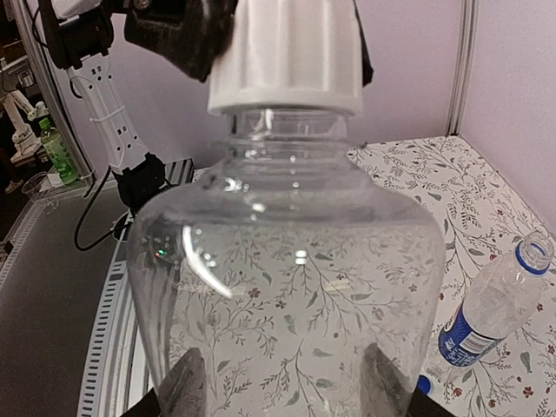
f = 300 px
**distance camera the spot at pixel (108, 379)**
Estimated at 32.3 cm.

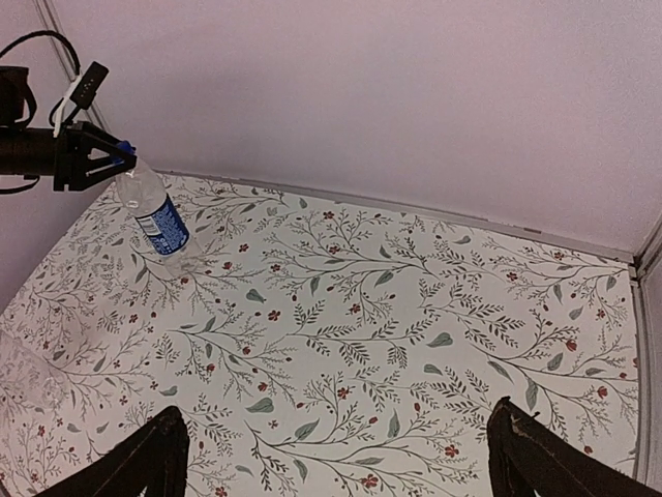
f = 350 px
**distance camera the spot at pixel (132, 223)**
Estimated at 64.5 cm.

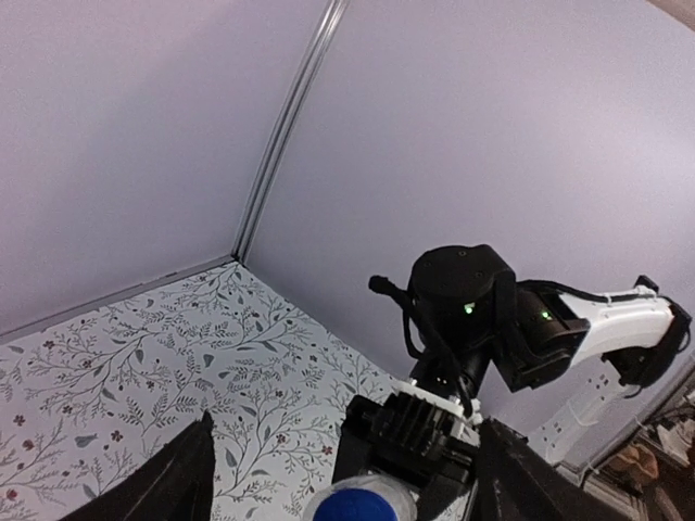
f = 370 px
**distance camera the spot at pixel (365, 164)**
Estimated at 74.6 cm.

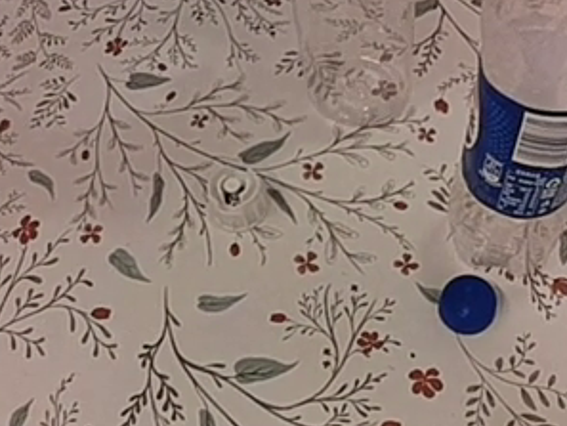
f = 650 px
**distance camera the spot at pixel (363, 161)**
Estimated at 39.4 cm.

